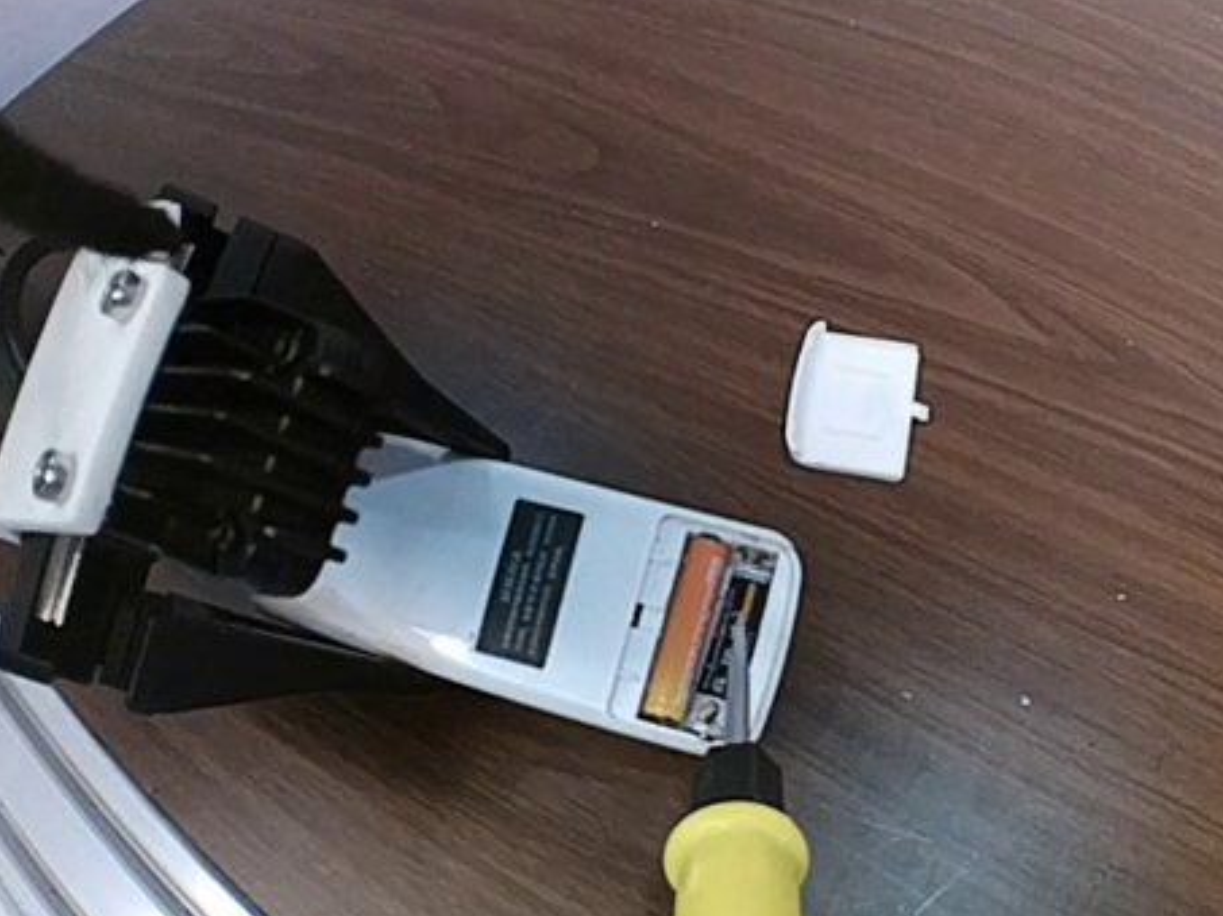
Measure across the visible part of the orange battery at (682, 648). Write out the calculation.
True size ≈ 4.4 cm
Endpoints: (662, 722), (713, 538)
Size in pixels = √((713 − 662)² + (722 − 538)²) = 191 px
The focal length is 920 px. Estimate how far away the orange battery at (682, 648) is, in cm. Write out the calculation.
Distance = focal length × true size / size in pixels = 920 × 4.4 / 191 = 21.2 cm
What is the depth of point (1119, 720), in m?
0.22
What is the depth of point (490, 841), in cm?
21.0
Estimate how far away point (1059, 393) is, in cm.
27.0
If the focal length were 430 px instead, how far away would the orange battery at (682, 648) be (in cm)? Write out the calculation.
Distance = focal length × true size / size in pixels = 430 × 4.4 / 191 = 9.9 cm
